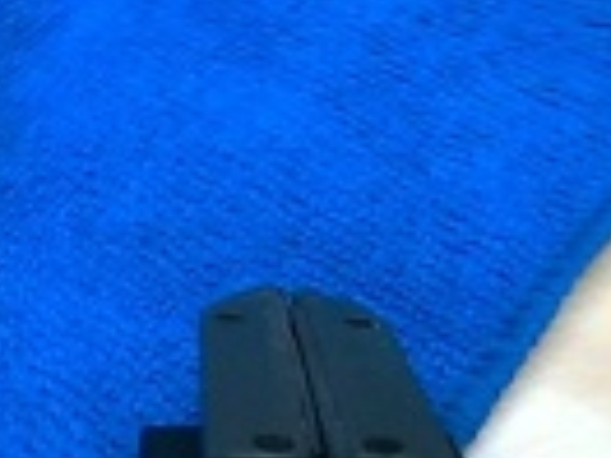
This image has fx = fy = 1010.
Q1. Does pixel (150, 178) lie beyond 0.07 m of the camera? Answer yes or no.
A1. yes

